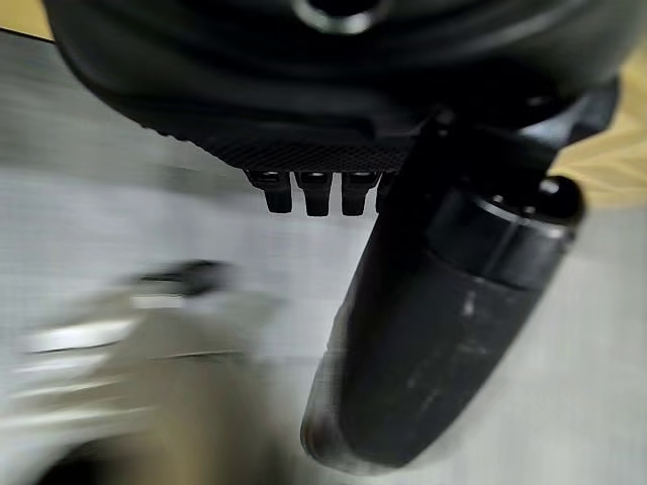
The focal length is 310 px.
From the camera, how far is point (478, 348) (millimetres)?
~65 millimetres
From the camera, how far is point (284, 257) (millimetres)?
~637 millimetres
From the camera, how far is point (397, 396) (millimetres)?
~77 millimetres
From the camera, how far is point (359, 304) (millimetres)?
~74 millimetres
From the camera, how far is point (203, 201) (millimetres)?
~577 millimetres
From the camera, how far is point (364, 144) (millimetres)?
~64 millimetres
